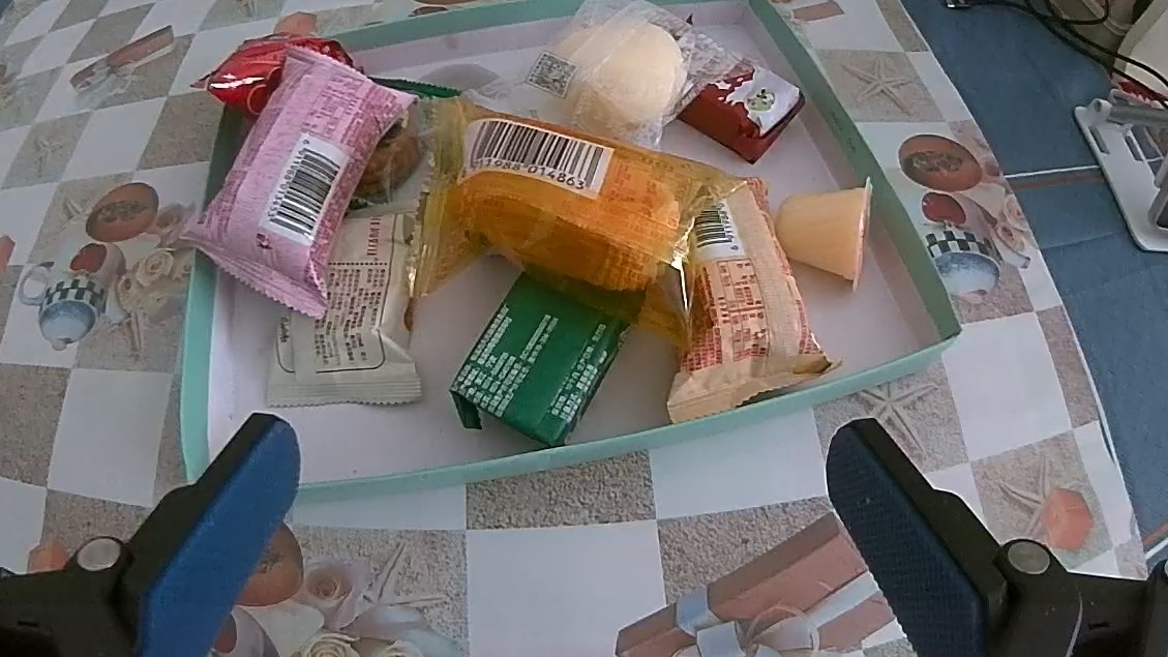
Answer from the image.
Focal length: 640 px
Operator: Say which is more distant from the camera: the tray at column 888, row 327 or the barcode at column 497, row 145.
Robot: tray
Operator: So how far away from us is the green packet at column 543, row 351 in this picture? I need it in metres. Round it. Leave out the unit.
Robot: 0.21
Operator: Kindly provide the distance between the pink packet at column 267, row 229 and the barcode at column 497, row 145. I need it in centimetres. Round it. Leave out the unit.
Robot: 9
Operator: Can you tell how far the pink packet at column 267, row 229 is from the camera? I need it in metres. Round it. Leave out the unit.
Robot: 0.21
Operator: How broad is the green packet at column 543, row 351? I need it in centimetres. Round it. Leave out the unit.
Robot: 4
